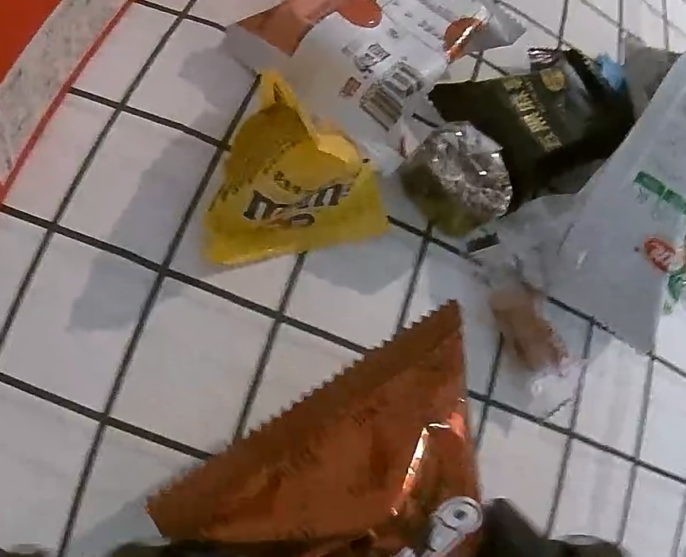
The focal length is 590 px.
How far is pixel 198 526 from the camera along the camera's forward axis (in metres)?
0.097

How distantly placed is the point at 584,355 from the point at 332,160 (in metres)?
0.126

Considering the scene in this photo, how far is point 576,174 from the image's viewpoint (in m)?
0.217

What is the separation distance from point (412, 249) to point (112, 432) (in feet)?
0.369

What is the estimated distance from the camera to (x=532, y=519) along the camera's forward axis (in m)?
0.186

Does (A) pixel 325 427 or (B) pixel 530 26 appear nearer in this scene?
(A) pixel 325 427

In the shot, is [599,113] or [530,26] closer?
[599,113]

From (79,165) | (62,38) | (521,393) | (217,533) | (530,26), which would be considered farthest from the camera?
(530,26)

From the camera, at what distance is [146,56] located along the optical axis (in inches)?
7.46

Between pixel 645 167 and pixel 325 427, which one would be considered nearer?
pixel 325 427

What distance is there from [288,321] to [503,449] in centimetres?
8.4

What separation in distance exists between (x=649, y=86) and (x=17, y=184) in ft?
0.760

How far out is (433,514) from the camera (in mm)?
106

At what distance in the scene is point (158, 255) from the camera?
6.77 inches

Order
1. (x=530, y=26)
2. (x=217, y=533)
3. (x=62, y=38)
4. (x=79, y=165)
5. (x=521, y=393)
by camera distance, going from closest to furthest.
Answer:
(x=217, y=533)
(x=62, y=38)
(x=79, y=165)
(x=521, y=393)
(x=530, y=26)

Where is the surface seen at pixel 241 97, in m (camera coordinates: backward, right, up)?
(-0.196, -0.035, 0.063)

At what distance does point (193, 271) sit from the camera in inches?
6.84

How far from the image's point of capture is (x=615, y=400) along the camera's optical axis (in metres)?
0.212

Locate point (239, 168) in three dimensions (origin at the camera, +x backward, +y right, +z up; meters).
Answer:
(-0.169, -0.030, 0.032)

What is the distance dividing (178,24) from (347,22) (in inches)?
2.44

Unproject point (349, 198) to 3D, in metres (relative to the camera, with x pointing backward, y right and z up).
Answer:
(-0.183, 0.002, 0.025)

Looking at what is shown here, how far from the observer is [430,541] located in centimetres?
10.6

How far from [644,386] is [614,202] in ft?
0.283
